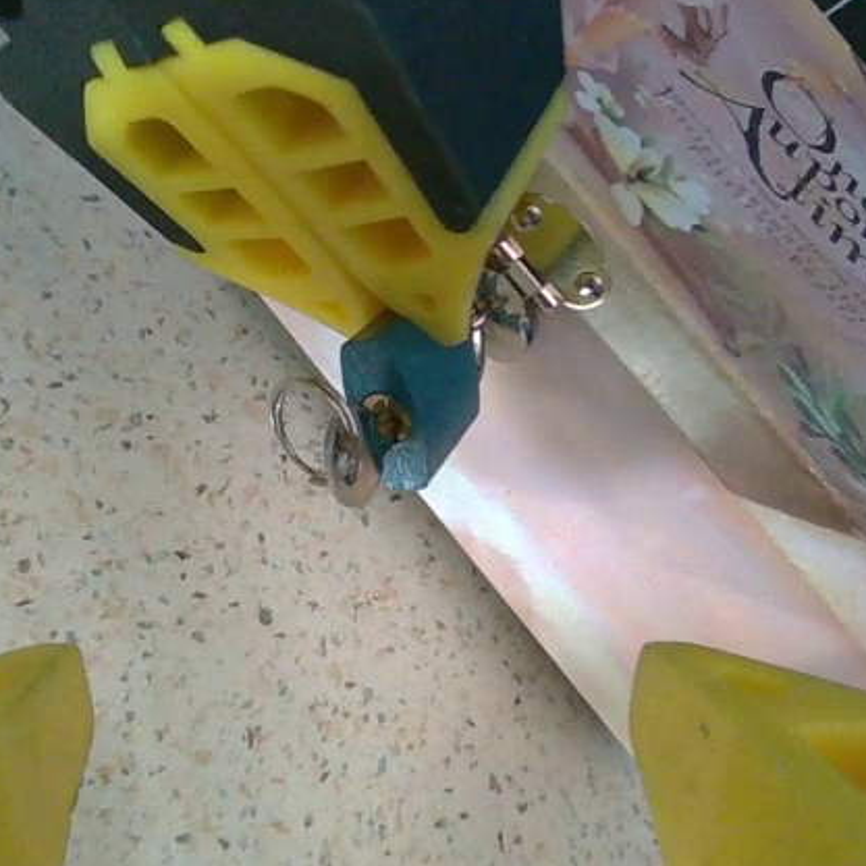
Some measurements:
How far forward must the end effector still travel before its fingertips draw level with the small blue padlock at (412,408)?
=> About 0.032 meters along the axis.
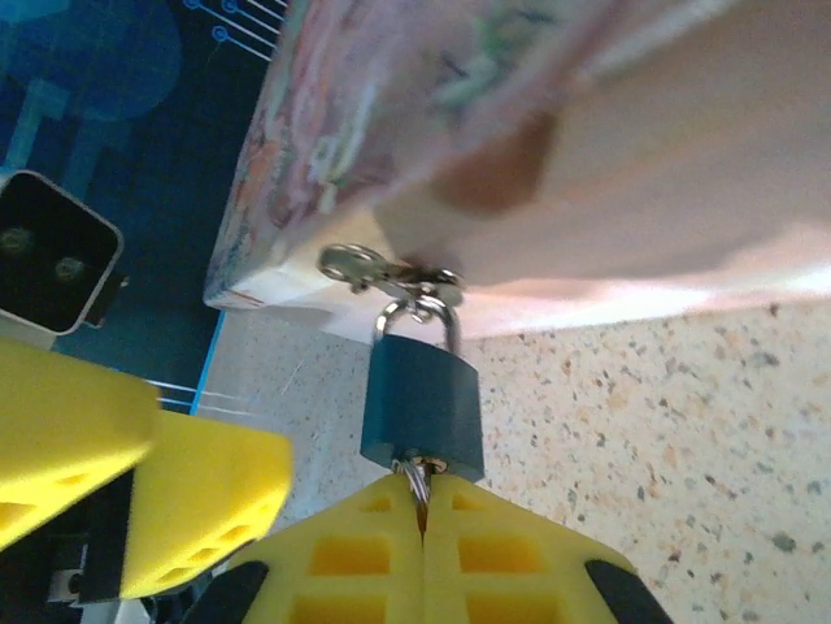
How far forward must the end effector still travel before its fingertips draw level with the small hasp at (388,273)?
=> About 0.049 meters along the axis.
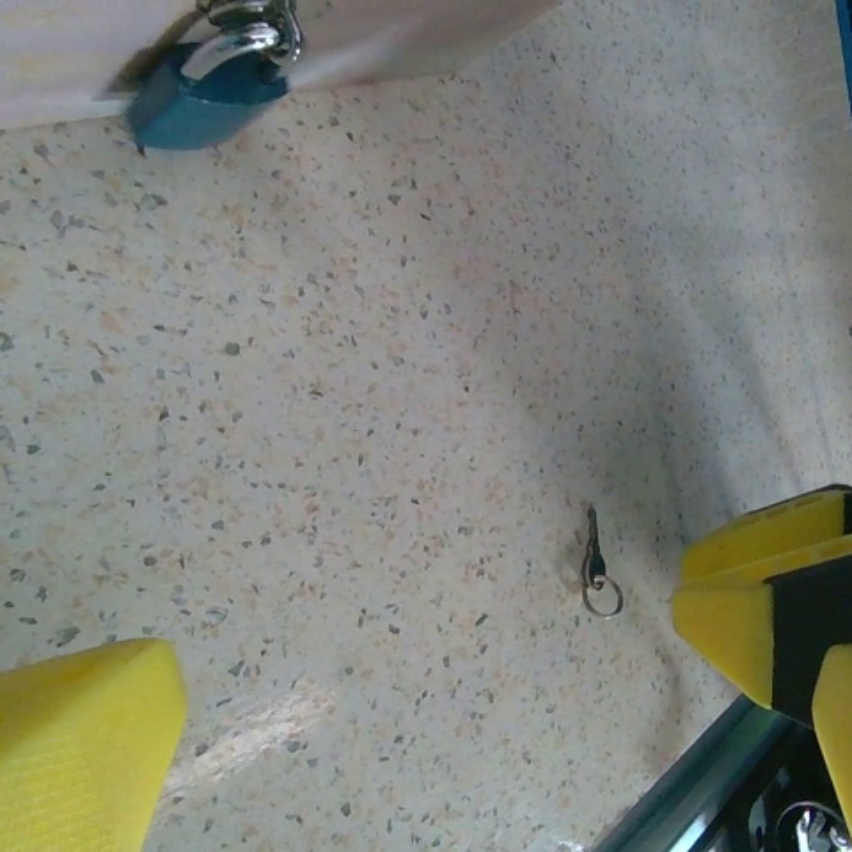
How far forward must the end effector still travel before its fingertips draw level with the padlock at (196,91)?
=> About 0.068 meters along the axis.
